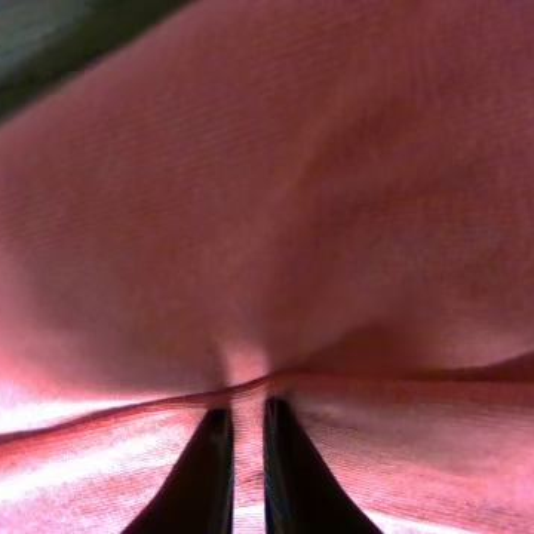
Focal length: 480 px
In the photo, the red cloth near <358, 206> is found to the right of the gripper.
